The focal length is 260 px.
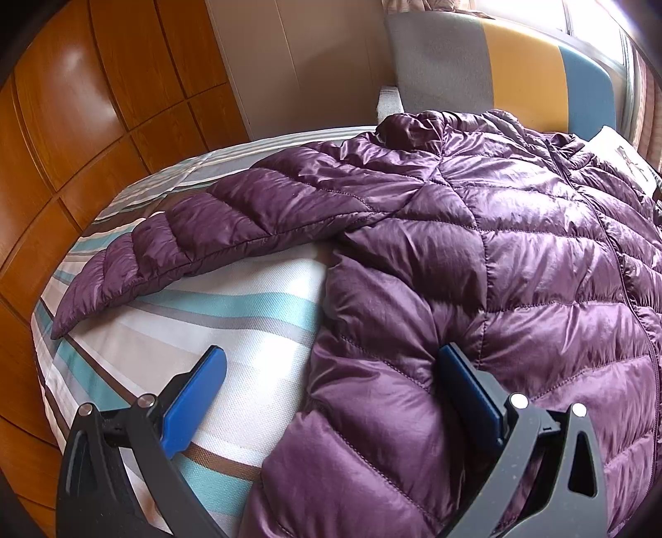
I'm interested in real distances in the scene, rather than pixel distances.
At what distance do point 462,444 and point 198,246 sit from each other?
0.197 m

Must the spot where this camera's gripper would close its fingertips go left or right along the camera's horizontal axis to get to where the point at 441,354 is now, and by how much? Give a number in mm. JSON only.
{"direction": "right", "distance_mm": 48}

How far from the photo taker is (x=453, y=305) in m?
0.110

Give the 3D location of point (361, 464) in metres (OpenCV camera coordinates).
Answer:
(0.011, 0.063, 0.069)

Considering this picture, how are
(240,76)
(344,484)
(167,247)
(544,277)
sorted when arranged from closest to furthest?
(344,484) < (544,277) < (167,247) < (240,76)

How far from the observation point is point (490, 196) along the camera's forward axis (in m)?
0.148

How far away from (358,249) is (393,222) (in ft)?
0.093

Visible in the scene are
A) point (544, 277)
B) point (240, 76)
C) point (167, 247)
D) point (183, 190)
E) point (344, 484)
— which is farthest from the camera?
point (240, 76)

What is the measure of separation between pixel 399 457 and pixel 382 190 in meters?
0.156

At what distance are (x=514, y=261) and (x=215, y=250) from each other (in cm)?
18.9

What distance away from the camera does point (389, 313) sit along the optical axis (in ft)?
0.362

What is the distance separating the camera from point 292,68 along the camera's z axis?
3.298 feet

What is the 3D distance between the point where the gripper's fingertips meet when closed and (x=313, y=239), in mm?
68

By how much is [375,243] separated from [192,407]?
0.120 m

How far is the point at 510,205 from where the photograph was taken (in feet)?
0.457

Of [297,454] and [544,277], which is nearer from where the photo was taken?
[297,454]

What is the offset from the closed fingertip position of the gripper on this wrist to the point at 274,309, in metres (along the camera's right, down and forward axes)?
(-0.030, -0.017, 0.007)

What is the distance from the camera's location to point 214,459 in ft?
0.279

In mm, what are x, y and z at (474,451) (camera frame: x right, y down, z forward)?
(53, 63, 65)

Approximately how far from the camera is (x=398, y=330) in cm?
10.4

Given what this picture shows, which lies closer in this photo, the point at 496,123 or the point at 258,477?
the point at 258,477

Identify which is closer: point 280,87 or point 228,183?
point 228,183

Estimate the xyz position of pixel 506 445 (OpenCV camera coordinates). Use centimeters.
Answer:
(4.7, 4.5, 4.5)

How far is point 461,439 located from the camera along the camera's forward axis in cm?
7.1

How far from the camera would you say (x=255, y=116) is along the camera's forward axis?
1285mm

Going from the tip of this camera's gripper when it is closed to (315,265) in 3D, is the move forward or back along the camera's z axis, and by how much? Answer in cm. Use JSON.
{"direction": "forward", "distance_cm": 2.5}
